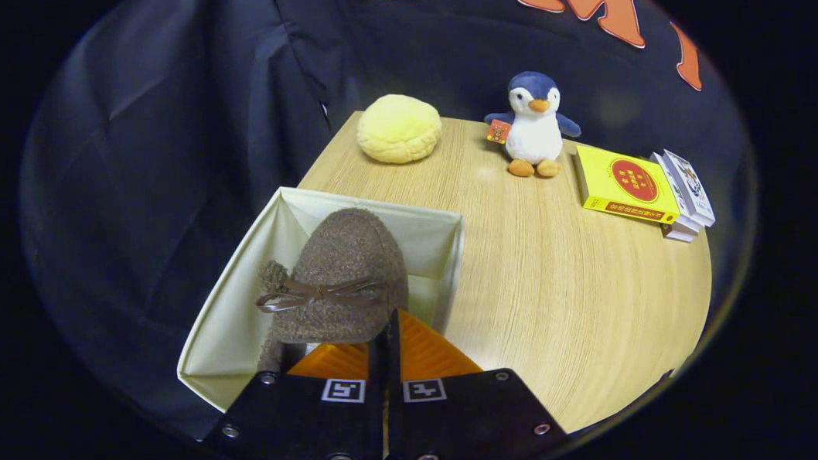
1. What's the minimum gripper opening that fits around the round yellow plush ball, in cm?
15.2 centimeters.
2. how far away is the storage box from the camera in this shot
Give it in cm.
17.9 centimeters.
